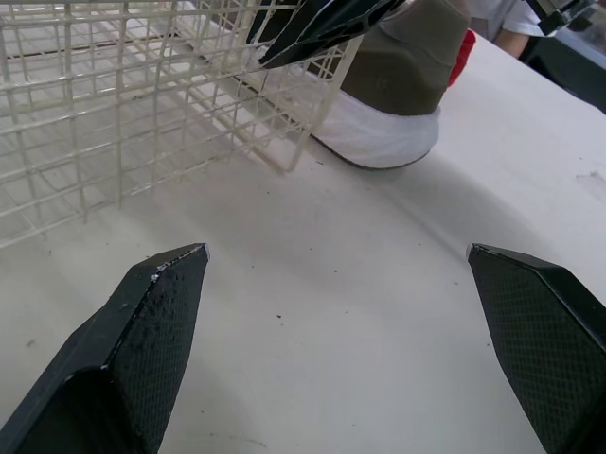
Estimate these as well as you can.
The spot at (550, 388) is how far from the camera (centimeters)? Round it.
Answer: 7 cm.
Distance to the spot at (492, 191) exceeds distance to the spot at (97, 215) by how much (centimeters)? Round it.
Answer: 14 cm.
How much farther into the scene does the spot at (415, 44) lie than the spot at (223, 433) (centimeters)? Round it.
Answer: 11 cm.
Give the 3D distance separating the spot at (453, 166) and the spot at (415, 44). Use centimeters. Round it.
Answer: 11 cm.
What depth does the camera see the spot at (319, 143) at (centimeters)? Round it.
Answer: 26 cm.
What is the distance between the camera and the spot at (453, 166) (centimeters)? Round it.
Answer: 30 cm.
